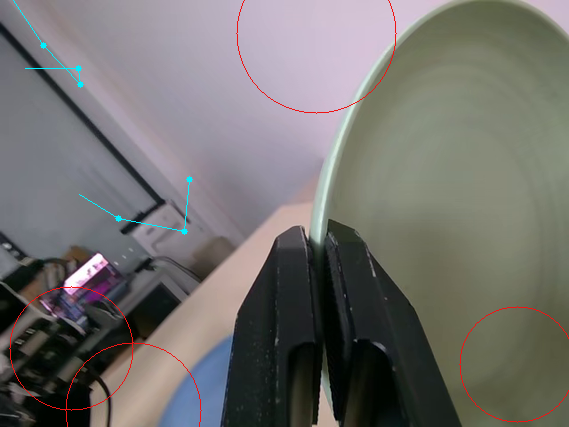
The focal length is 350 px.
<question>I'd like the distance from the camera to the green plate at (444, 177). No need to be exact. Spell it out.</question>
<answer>Fourteen centimetres</answer>
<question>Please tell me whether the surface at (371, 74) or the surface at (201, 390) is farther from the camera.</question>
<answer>The surface at (201, 390)</answer>
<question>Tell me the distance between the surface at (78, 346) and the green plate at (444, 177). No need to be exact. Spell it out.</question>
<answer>Thirty centimetres</answer>
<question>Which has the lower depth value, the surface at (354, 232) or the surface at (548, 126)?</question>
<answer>The surface at (354, 232)</answer>
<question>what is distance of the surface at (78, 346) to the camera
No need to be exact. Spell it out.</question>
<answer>Twenty-nine centimetres</answer>
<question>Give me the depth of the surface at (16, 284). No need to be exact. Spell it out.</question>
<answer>Twenty-eight centimetres</answer>
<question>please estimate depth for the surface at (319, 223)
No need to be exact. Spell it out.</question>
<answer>Eight centimetres</answer>
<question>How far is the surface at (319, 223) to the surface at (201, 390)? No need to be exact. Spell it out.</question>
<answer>Forty-two centimetres</answer>
